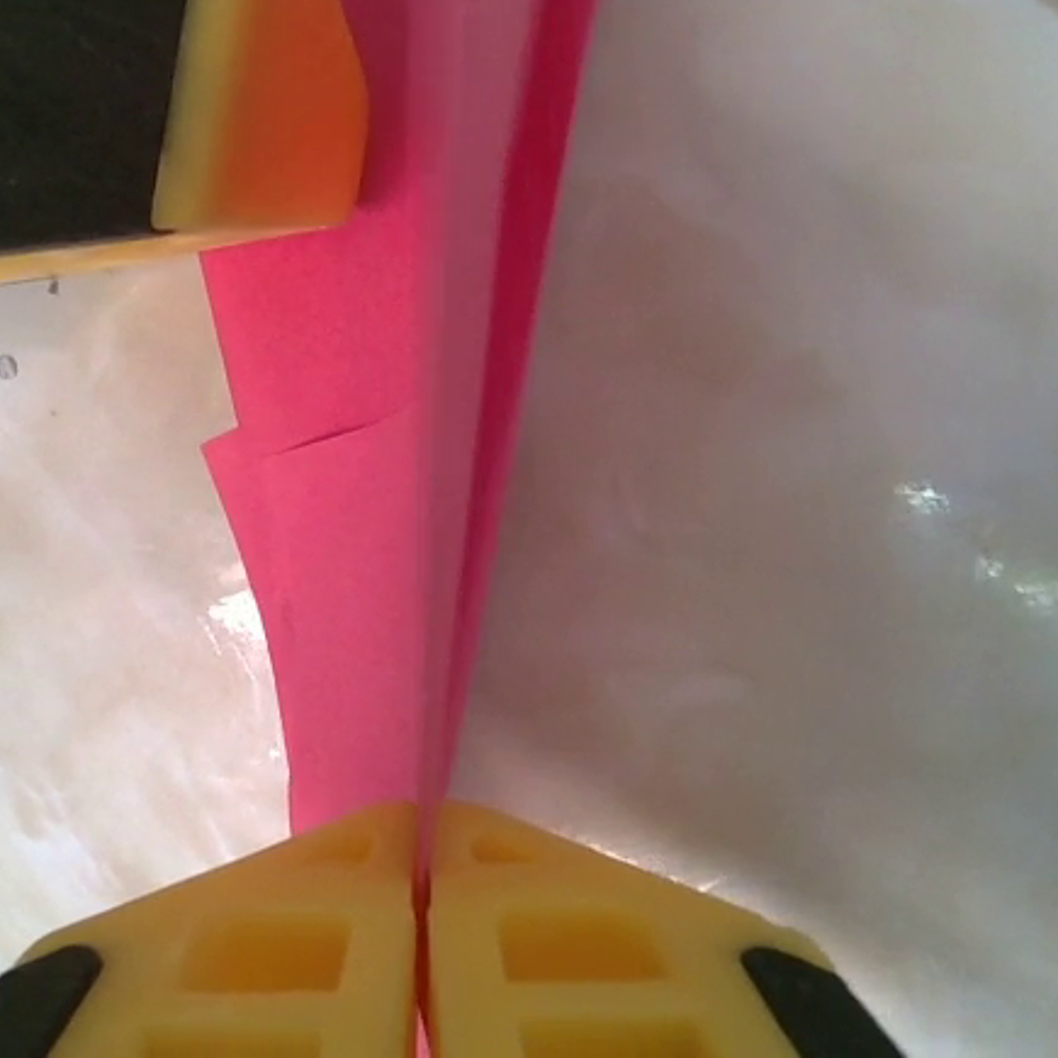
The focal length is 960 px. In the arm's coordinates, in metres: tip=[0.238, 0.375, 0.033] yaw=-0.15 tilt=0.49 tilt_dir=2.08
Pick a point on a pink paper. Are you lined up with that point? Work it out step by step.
Pink paper: pixel (375, 334)
Spot straight below the gripper: (484, 765)
Gap right in the picture ≈ -0.012 m
Gap up in the picture ≈ 0.051 m
Picture right, in the arm's axes = (cos(yaw), sin(yaw)) = (cos(-0.15), sin(-0.15)) = (0.989, -0.149)
Picture up, in the arm's axes = (-sin(yaw), cos(yaw)) = (0.149, 0.989)
Move = gap right · picture right + gap up · picture up = -0.012 · (0.989, -0.149) + 0.051 · (0.149, 0.989) = (-0.004, 0.052) m
Target = tip + move = (0.238, 0.375) + (-0.004, 0.052) = (0.234, 0.427) m
Distance to move = √((-0.004)² + 0.052²) = 0.052 m
Lined up (within 0.02 m)? 0.052 ≥ 0.02, so no
